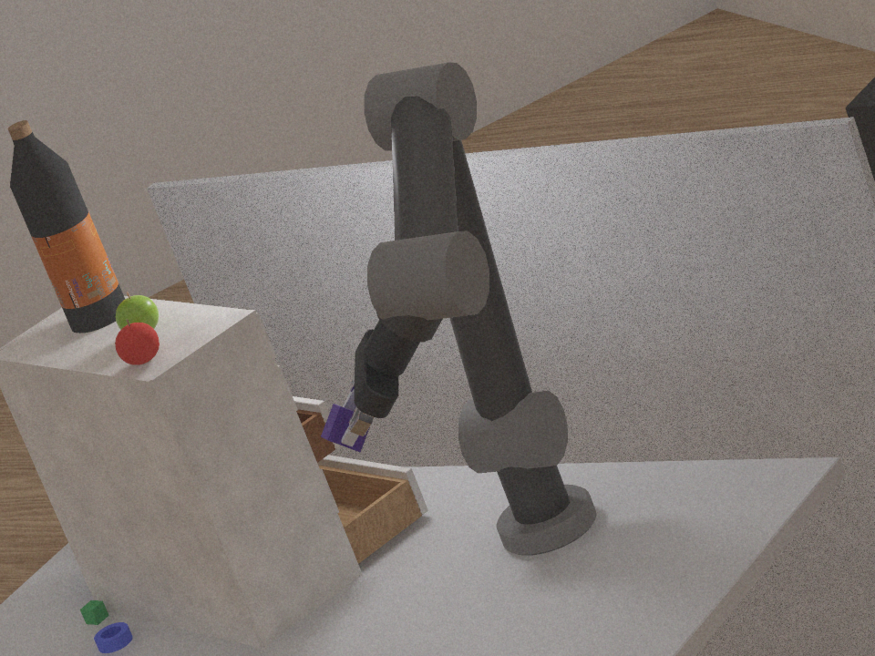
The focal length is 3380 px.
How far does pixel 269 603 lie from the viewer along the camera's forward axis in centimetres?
472.2

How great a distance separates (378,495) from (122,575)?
39.0cm

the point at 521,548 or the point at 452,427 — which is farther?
the point at 452,427

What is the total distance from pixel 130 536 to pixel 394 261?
850mm

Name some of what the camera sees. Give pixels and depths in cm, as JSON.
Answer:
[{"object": "bottle", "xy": [63, 232], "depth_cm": 475.9}]

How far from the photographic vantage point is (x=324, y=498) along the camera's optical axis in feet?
15.65

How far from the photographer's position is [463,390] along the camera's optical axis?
5333 mm

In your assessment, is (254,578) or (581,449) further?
(581,449)

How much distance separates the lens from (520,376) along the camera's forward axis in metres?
4.64

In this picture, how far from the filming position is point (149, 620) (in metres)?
4.93

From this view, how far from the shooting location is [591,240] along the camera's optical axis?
5.03 meters

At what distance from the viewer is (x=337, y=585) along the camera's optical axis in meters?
4.80

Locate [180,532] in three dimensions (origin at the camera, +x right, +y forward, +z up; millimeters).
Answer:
(-359, 4722, -285)

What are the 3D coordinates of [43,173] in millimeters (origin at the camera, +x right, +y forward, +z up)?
(-551, 4733, 216)

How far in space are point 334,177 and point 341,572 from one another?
0.73 meters

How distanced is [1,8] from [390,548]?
3.28 meters

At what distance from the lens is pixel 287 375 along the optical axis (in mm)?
5531

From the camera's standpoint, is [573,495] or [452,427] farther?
[452,427]
